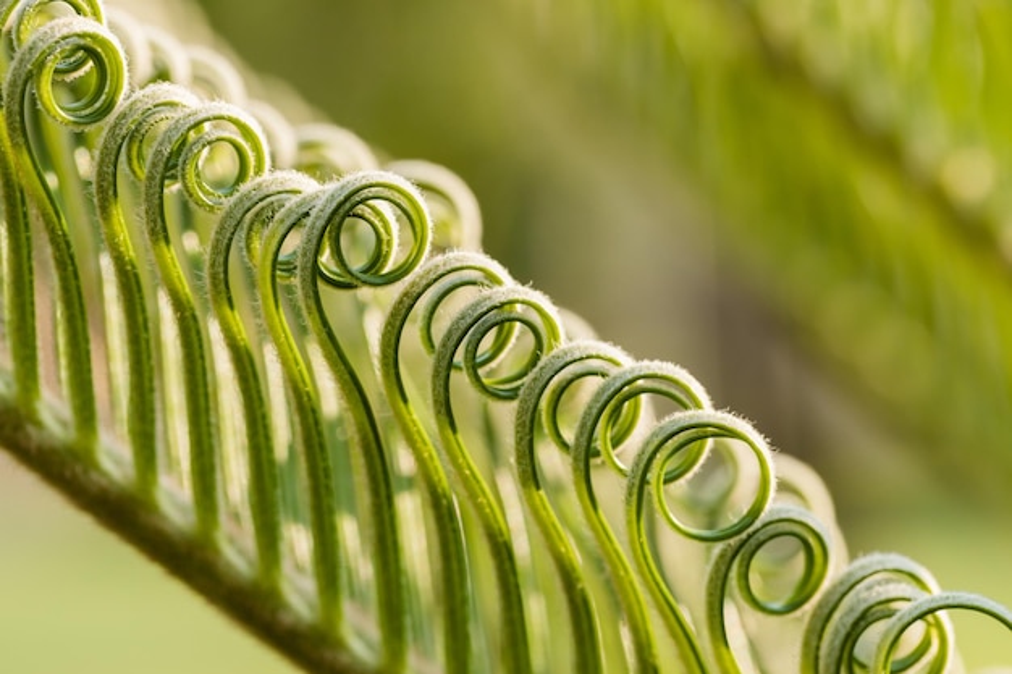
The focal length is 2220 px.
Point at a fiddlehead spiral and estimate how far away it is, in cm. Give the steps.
Pixel: (349, 273)
Endpoints: (354, 176), (393, 661)
Size in the image = √((393 − 354)² + (661 − 176)²) = 487 px
Physical size ≈ 5.5 cm
Depth = focal length × physical size / size in the image = 2220 × 5.5 / 487 = 25.1 cm
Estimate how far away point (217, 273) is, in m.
0.25
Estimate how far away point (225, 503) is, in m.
0.27
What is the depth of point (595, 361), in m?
0.25
